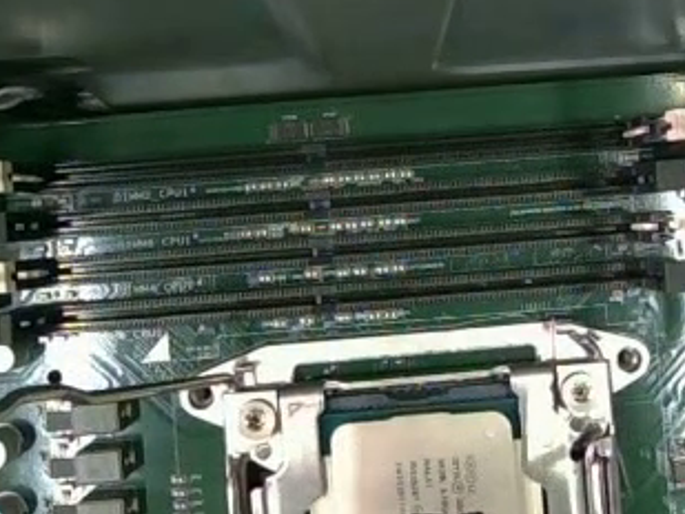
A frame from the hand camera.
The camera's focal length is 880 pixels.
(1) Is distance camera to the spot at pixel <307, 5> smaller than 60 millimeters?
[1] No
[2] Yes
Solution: 1
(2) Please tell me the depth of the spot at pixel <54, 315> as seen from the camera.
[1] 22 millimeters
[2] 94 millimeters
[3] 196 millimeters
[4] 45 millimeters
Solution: 3
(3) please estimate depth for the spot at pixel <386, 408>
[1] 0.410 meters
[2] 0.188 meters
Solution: 2
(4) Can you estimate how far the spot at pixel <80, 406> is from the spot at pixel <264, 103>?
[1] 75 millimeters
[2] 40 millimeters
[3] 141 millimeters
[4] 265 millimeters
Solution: 1
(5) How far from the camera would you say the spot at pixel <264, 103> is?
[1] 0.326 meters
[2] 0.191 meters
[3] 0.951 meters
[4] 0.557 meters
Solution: 2
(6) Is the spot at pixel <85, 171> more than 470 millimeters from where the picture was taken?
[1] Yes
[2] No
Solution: 2
